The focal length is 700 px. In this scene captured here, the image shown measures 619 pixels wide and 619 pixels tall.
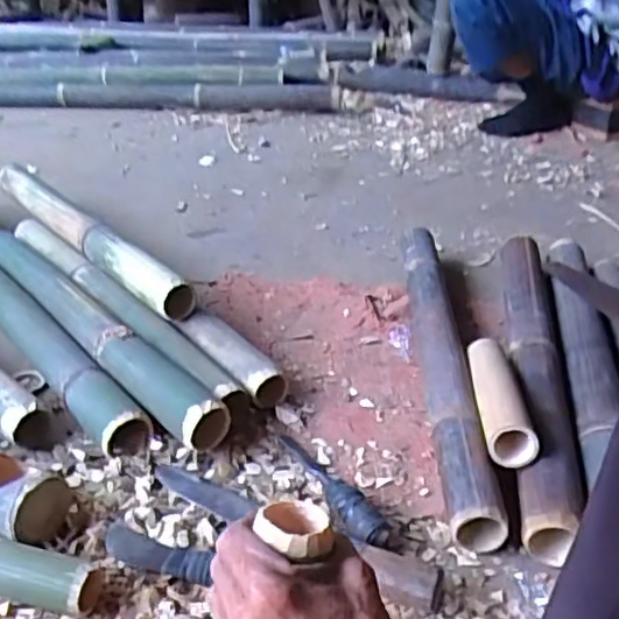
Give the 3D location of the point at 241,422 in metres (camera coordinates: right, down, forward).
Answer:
(-0.078, 0.130, 0.806)

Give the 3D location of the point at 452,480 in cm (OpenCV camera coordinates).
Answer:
(13.9, 16.7, 68.4)

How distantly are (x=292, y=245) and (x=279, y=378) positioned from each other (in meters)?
0.447

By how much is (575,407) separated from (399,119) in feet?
3.566

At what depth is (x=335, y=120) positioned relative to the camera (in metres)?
1.770

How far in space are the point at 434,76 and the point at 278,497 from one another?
55.22 inches

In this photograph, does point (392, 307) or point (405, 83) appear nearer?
point (392, 307)

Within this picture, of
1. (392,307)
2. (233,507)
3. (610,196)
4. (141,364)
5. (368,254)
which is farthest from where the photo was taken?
(610,196)

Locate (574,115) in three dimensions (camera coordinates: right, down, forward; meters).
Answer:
(0.572, -0.418, 1.555)

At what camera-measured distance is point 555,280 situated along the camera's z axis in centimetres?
101.6

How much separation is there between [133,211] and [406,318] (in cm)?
71.3

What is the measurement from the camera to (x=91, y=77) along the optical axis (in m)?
2.097

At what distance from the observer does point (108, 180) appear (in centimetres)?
156.0

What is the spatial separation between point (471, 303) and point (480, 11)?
0.700m

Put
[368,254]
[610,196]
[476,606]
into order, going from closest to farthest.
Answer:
[476,606] → [368,254] → [610,196]

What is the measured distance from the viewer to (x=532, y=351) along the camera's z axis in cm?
86.5

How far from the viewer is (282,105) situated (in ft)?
6.013

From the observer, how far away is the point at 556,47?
1458 millimetres

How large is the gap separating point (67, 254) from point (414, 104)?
1015mm

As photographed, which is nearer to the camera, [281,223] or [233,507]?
[233,507]

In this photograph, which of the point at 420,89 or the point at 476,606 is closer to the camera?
the point at 476,606

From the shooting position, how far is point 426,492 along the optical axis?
2.427 ft

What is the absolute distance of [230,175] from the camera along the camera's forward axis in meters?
1.530
